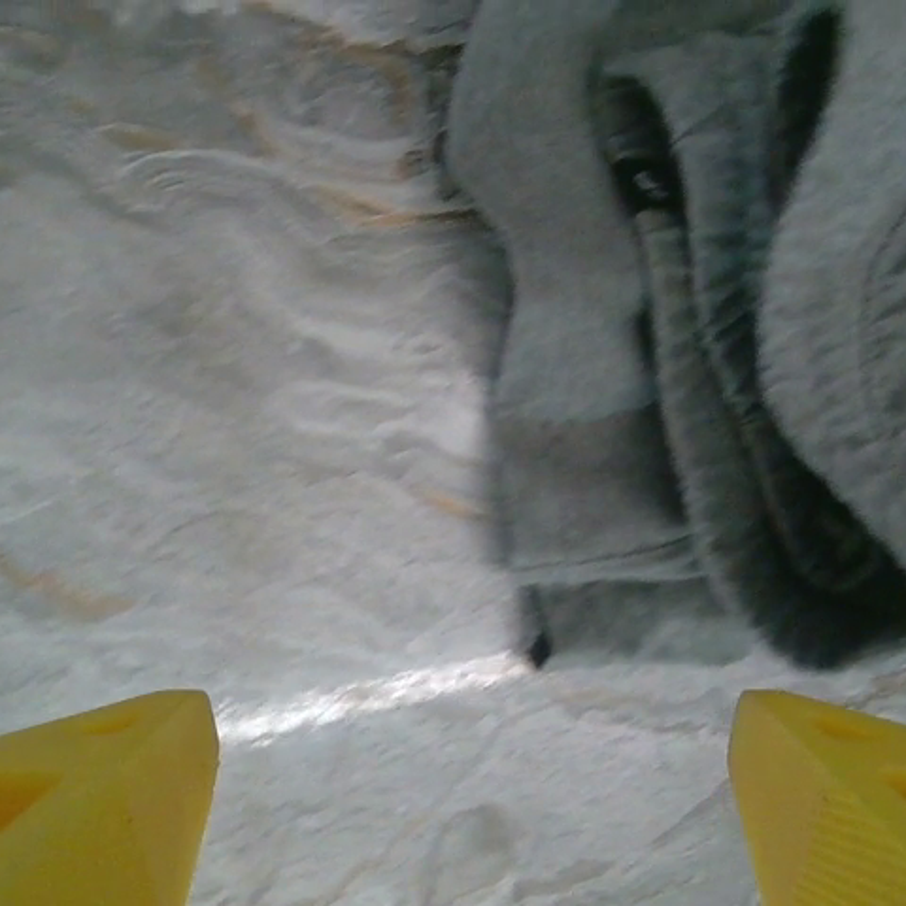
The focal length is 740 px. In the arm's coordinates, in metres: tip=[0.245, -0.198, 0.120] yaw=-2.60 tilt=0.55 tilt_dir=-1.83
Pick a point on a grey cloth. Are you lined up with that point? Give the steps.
Grey cloth: pixel (888, 508)
Going straight down, the gripper lands at: (305, 563)
Error right in the picture ≈ 0.117 m
Error up in the picture ≈ 0.017 m
Picture right, in the arm's axes = (cos(yaw), sin(yaw)) = (cos(-2.60), sin(-2.60)) = (-0.857, -0.516)
Picture up, in the arm's axes = (-sin(yaw), cos(yaw)) = (0.516, -0.857)
Move = error right × picture right + error up × picture up = 0.117 × (-0.857, -0.516) + 0.017 × (0.516, -0.857) = (-0.091, -0.075) m
New position = tip + move = (0.245, -0.198) + (-0.091, -0.075) = (0.154, -0.273) m
Length of the move = √((-0.091)² + (-0.075)²) = 0.118 m
Lined up (within 0.02 m)? 0.118 ≥ 0.02, so no
